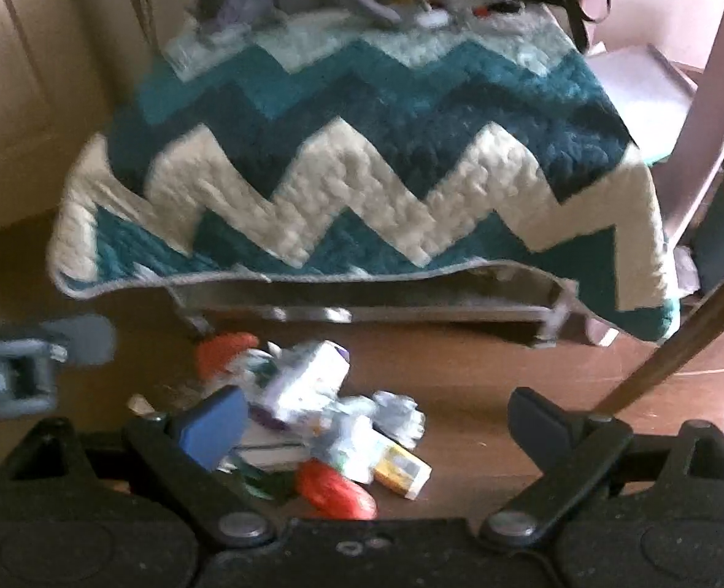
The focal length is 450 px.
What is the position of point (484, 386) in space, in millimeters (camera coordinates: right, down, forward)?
(181, 139, 658)

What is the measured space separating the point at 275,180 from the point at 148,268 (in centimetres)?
23.6

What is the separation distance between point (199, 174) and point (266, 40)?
0.272 m

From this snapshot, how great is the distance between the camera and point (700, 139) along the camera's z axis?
35.9 cm

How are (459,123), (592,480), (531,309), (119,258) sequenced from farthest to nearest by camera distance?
1. (531,309)
2. (119,258)
3. (459,123)
4. (592,480)

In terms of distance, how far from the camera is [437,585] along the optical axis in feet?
0.153

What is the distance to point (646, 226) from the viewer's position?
0.408 metres

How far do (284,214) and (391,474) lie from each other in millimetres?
345

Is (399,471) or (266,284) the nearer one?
(399,471)

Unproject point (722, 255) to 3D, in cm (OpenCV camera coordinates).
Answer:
(64.6, -6.6, 63.6)

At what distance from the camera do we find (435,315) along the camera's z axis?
2.050 feet

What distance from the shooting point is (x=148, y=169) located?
41.4 cm

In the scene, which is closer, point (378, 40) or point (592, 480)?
point (592, 480)

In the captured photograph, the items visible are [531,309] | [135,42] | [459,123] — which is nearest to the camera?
[459,123]

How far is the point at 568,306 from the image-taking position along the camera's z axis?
59.3 cm

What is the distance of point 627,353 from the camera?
0.660 metres

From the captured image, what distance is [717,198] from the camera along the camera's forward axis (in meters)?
0.637

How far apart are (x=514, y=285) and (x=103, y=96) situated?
34.35 inches

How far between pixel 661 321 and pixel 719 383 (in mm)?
329

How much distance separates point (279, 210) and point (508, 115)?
0.246 metres

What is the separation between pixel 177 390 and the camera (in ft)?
2.275

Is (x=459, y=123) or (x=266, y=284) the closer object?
(x=459, y=123)

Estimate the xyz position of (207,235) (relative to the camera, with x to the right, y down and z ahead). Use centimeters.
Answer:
(-17.1, -6.4, 48.6)
